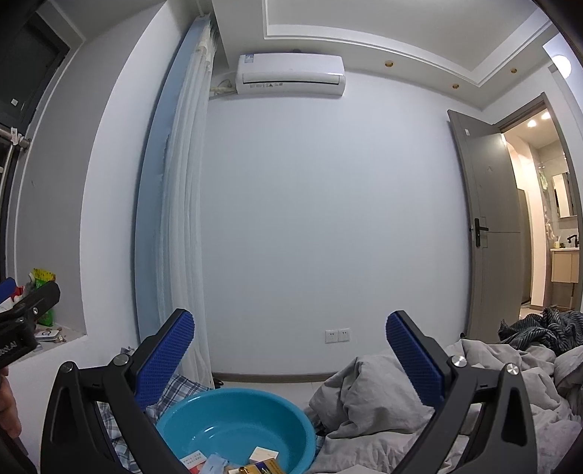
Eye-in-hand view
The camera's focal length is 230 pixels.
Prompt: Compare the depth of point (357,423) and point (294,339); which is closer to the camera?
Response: point (357,423)

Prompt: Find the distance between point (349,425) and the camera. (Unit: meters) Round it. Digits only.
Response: 0.3

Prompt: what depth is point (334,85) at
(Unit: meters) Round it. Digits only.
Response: 1.4

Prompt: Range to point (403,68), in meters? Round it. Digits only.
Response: 1.4

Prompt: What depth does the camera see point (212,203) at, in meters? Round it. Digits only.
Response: 1.4

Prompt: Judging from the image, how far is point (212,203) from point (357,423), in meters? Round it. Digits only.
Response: 1.4

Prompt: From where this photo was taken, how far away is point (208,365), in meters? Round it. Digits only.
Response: 1.1

